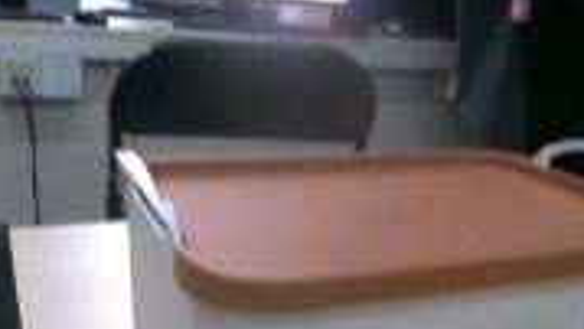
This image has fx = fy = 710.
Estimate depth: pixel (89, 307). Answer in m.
0.427m.
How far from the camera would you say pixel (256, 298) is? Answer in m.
0.234m.
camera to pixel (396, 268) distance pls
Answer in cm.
25.3cm.
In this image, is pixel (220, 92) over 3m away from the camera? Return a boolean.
False
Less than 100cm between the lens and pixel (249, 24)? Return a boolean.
False
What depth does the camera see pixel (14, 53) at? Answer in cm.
147.3cm.
